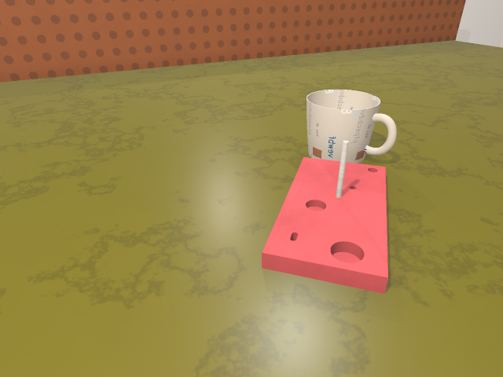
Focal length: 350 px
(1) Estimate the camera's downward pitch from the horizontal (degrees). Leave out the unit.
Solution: 30
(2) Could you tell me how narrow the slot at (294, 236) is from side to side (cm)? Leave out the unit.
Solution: 0.5
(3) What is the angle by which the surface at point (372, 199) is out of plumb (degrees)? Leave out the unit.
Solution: 90
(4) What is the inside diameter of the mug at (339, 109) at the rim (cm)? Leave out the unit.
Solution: 9.1
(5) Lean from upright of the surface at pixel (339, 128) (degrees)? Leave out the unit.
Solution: 5
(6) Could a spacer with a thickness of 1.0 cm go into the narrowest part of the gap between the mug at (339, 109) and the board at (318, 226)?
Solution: Yes
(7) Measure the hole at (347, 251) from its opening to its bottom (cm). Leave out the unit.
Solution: 1.2
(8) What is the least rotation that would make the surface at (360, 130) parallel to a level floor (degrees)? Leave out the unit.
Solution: 84
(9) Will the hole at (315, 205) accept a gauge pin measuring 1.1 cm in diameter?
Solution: Yes
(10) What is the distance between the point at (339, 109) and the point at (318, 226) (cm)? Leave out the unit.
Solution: 16.6
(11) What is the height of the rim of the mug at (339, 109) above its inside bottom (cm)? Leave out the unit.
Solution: 7.5
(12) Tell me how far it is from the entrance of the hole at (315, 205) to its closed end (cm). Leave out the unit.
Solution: 0.8
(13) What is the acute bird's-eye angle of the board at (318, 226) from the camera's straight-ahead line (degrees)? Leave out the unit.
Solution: 18
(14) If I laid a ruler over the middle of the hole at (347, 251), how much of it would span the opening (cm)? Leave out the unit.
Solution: 2.7
